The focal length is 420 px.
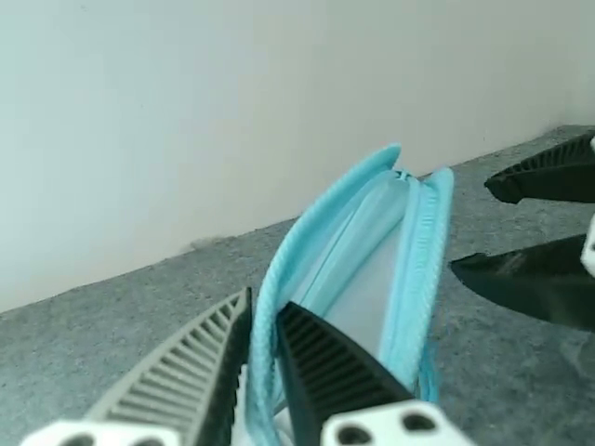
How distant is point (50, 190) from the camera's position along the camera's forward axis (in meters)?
0.441

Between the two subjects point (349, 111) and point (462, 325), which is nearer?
point (462, 325)

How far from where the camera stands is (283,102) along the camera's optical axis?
50.2 cm

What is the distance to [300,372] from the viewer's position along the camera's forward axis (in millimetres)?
93

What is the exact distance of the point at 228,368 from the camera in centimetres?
9.7

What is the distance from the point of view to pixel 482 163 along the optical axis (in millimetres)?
638

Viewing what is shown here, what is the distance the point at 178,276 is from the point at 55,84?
9.23 inches

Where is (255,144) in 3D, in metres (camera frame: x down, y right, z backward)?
(-0.098, -0.050, -0.509)

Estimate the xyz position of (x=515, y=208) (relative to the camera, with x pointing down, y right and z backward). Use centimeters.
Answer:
(-2.0, 26.8, -51.6)

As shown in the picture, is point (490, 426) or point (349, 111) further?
point (349, 111)

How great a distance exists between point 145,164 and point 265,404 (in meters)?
0.415

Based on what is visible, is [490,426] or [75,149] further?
[75,149]

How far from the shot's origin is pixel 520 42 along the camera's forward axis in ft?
1.969

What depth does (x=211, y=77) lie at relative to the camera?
460 millimetres

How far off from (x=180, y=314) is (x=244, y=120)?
9.09 inches

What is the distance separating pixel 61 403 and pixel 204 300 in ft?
0.502

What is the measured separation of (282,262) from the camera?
0.396 feet

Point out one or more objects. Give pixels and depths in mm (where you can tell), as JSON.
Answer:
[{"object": "pale wall", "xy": [186, 111], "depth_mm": 464}, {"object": "pouch", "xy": [371, 242]}]
